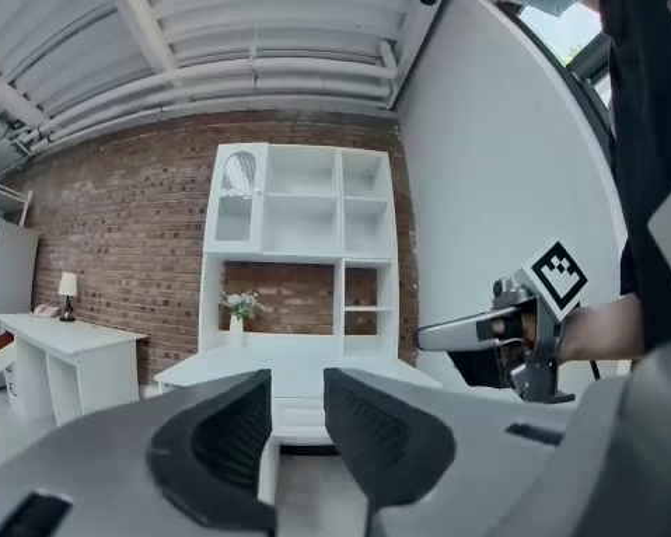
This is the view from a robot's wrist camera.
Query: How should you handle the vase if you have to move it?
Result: Grip it gently around its body and keep it upright so that it doesn't tip or spill.
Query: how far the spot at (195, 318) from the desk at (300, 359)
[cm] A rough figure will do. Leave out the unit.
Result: 77
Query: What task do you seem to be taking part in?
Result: Possibly handling something at a white cabinet
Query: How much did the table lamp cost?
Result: I can't tell the lamp's price from this photo.
